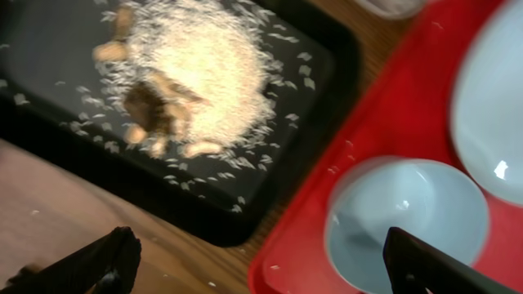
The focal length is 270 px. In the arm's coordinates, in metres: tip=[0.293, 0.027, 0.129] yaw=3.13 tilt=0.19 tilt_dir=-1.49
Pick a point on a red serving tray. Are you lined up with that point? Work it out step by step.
Red serving tray: at (396, 123)
Spot straight below the gripper: (264, 145)
Gap right in the image ≈ 0.111 m
Gap up in the image ≈ 0.020 m
Image right, in the arm's axes = (cos(yaw), sin(yaw)) = (cos(3.13), sin(3.13)) = (-1.000, 0.012)
Image up, in the arm's axes = (-sin(yaw), cos(yaw)) = (-0.012, -1.000)
Move = gap right * image right + gap up * image up = 0.111 * (-1.000, 0.012) + 0.020 * (-0.012, -1.000) = (-0.111, -0.019) m
Target = tip + move = (0.293, 0.027) + (-0.111, -0.019) = (0.182, 0.008) m
Distance to move = sqrt((-0.111)^2 + (-0.019)^2) = 0.113 m
Lined up (within 0.02 m)? 0.113 >= 0.02, so no
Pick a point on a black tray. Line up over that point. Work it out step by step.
Black tray: at (126, 172)
Spot straight below the gripper: (264, 145)
Gap right in the image ≈ -0.117 m
Gap up in the image ≈ -0.024 m
Image right, in the arm's axes = (cos(yaw), sin(yaw)) = (cos(3.13), sin(3.13)) = (-1.000, 0.012)
Image up, in the arm's axes = (-sin(yaw), cos(yaw)) = (-0.012, -1.000)
Move = gap right * image right + gap up * image up = -0.117 * (-1.000, 0.012) + (-0.024) * (-0.012, -1.000) = (0.117, 0.023) m
Target = tip + move = (0.293, 0.027) + (0.117, 0.023) = (0.410, 0.050) m
Distance to move = sqrt(0.117^2 + 0.023^2) = 0.119 m
Lined up before moving (within 0.02 m)? 0.119 >= 0.02, so no
